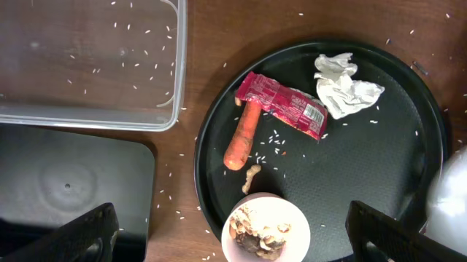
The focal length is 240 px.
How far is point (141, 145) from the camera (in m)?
0.342
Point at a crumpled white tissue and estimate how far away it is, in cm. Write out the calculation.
Position in the image: (343, 83)
Edges: (316, 57), (364, 108)
Size in the image = √((364 − 316)² + (108 − 57)²) = 70 px
Physical size ≈ 9.9 cm
Distance from the camera = focal length × physical size ÷ size in the image = 240 × 9.9 ÷ 70 = 33.9 cm
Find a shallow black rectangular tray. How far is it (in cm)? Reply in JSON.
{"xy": [66, 190], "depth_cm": 34.8}
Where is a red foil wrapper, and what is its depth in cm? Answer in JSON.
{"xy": [284, 105], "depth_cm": 30.9}
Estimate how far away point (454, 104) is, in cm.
34.9
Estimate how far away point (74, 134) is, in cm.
33.6
